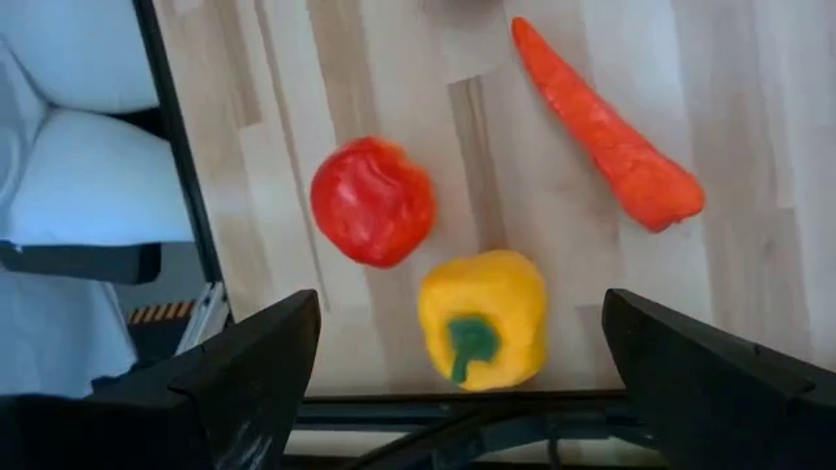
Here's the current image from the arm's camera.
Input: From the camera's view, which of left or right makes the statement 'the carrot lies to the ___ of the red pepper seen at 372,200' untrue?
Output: left
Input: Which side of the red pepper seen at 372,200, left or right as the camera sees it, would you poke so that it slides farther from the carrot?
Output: right
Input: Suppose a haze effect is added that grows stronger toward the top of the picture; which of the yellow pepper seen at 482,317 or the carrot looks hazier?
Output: the carrot
